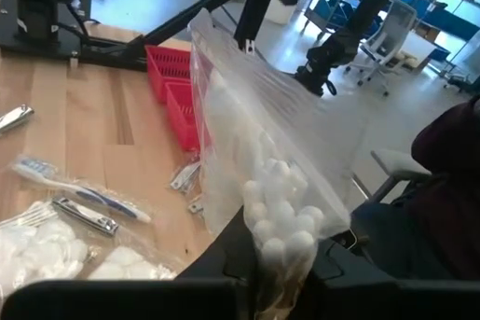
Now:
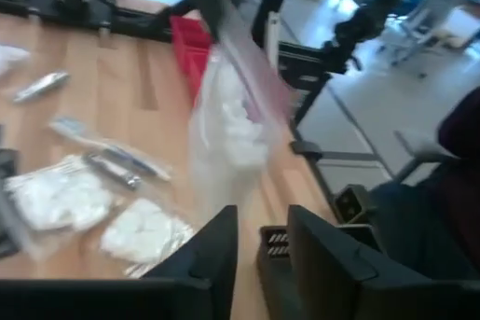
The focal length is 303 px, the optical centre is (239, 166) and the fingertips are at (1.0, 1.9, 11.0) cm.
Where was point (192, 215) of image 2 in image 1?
[177, 261]
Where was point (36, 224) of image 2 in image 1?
out of view
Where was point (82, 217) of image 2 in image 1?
[52, 276]
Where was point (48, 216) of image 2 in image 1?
[12, 279]
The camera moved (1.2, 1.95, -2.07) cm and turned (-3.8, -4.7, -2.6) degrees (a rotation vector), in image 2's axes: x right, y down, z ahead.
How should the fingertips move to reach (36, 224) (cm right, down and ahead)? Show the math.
Match in image 1: out of view, so can't triangulate
Depth ≈ 28.1 cm
Right of the camera ≈ -19.1 cm
Down from the camera ≈ 5.5 cm
Offset = (right, down, depth) - fingertips = (-19.1, 5.5, 28.1) - (1.0, 1.9, 11.0) = (-20.1, 3.6, 17.1) cm
Is that point where the fingertips would close? no
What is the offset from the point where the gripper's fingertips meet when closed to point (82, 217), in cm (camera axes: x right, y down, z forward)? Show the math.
Match in image 1: (52, 276)
Lens distortion: small
Without the rotation = (52, 276) rotated by (3.8, 4.7, 2.6) degrees = (84, 242)
Disparity in y = 242 - 217 = 25 px
Pixels from centre = 242 - 166 = 76 px
Depth = (focal length · move down - pixels from centre · move ahead) / disparity = (303 · 1.95 - 76 · (-2.07)) / 25 = (590.85 - (-157.32)) / 25 = 748.17 / 25 = 29.9 cm
Right of the camera ≈ -15.7 cm
Down from the camera ≈ 5.2 cm
Offset = (right, down, depth) - fingertips = (-15.7, 5.2, 29.9) - (1.0, 1.9, 11.0) = (-16.7, 3.3, 18.9) cm
Is that point where the fingertips would close? no
